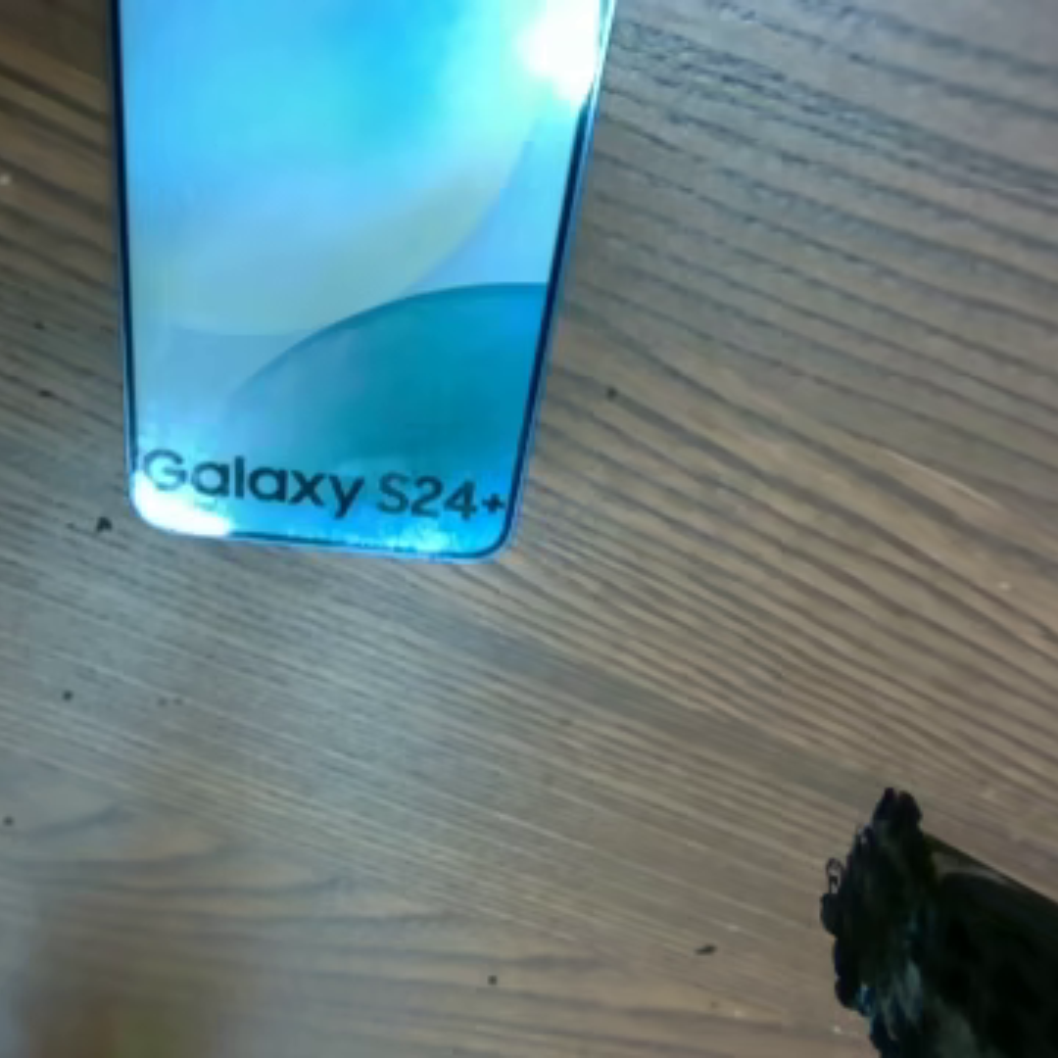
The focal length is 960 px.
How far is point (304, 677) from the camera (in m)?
0.218
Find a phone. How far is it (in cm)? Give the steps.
Position in the image: (357, 130)
Opposite edges: (124, 279), (559, 279)
Size in pixels = 559 − 124 = 435 px
True size ≈ 7.4 cm
Depth = focal length × true size ÷ size in pixels = 960 × 7.4 ÷ 435 = 16.3 cm
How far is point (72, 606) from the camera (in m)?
0.209
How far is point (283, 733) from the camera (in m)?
0.227
